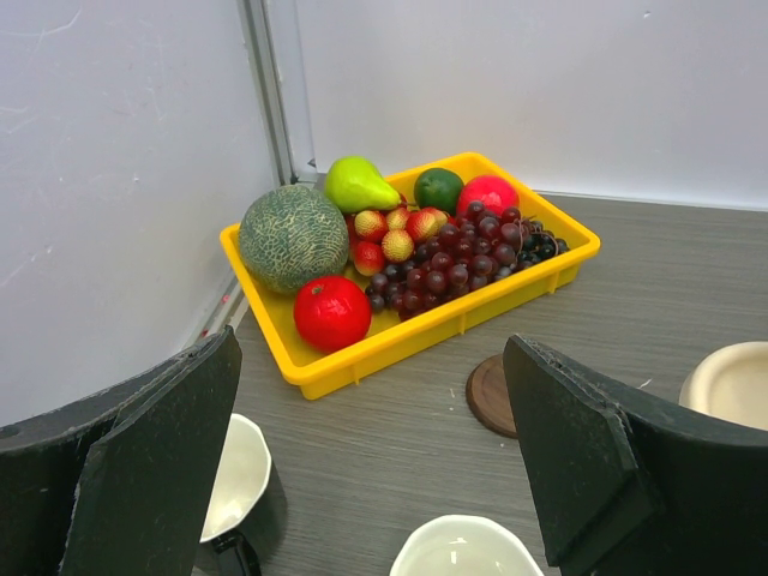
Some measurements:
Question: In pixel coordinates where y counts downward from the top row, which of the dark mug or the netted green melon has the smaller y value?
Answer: The netted green melon.

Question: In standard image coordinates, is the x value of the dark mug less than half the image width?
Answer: Yes.

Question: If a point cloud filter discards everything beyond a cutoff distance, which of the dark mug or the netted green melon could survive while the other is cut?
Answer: The dark mug.

